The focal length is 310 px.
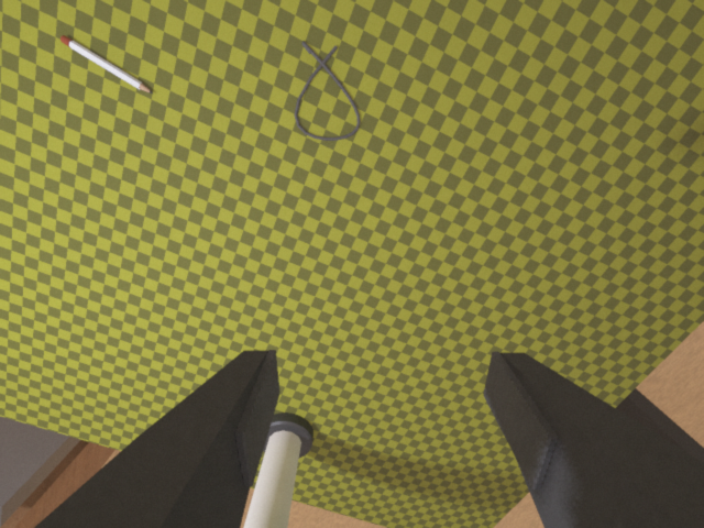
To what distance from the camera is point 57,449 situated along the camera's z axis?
2.962 ft

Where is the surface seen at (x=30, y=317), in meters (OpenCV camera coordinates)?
(-0.463, 0.077, 0.443)

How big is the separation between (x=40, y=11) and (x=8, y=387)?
1.775 feet

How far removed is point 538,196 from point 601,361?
0.947 ft

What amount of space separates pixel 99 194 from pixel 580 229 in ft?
1.970

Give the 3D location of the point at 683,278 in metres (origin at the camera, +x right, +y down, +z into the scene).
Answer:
(0.446, 0.020, 0.414)

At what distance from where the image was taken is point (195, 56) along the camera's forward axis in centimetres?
32.3

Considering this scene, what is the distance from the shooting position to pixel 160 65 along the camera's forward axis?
1.071 feet

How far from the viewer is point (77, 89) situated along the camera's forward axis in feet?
1.101

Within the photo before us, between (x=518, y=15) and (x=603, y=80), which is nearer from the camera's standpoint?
(x=518, y=15)

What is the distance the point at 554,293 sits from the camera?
0.423m

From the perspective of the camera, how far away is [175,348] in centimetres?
46.1

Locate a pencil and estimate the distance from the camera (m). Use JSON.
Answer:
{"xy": [103, 63], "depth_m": 0.320}

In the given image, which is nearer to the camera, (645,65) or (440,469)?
(645,65)

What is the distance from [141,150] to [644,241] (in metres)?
0.630

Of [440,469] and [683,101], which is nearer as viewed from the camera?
[683,101]

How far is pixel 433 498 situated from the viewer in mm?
586

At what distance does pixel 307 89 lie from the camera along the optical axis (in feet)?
1.096
